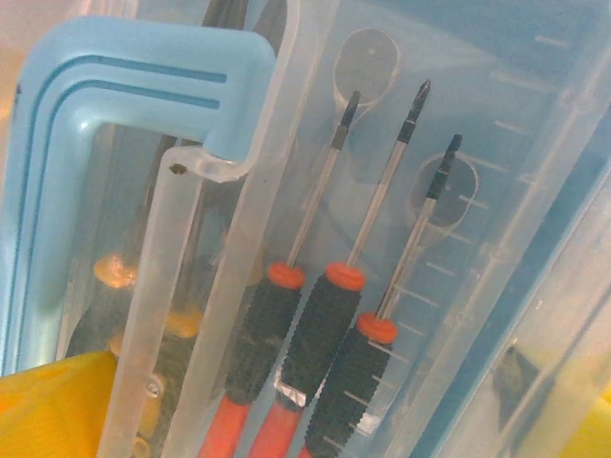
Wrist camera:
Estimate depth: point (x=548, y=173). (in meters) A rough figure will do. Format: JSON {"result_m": 0.15}
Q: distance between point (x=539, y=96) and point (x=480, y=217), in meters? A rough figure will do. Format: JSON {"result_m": 0.05}
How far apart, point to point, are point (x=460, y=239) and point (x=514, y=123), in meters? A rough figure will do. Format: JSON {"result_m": 0.05}
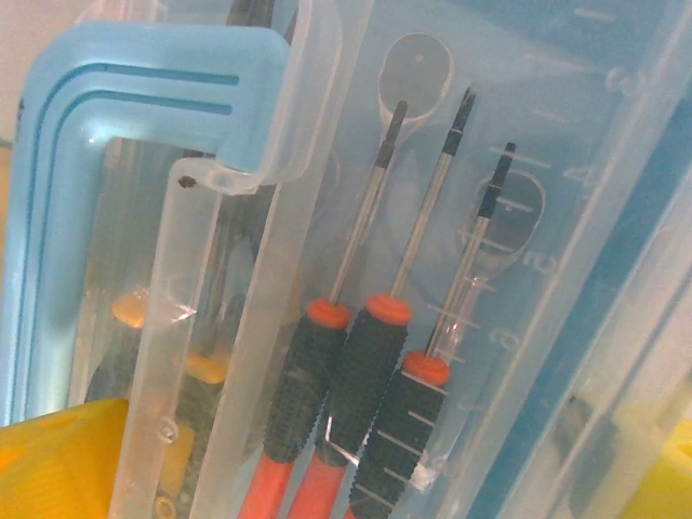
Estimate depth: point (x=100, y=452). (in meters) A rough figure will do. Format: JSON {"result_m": 0.08}
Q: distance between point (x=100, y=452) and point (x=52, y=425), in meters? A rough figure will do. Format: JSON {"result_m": 0.01}
